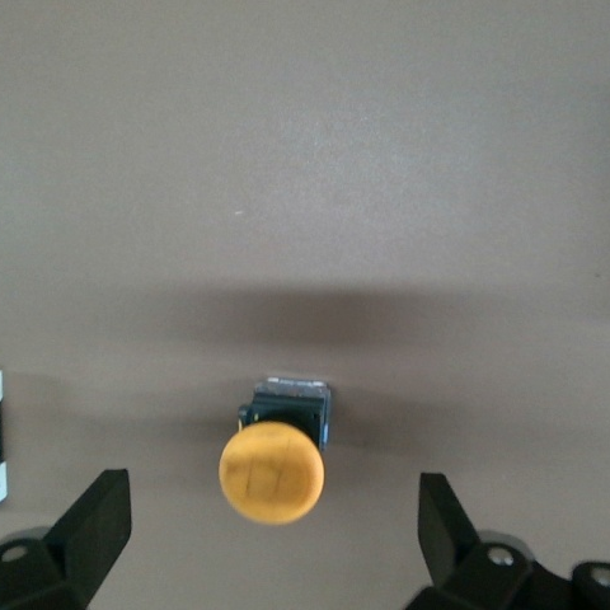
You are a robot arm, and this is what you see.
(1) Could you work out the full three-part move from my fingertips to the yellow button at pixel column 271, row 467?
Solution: 0.4 centimetres to the left, 0.0 centimetres up and 1.4 centimetres forward.
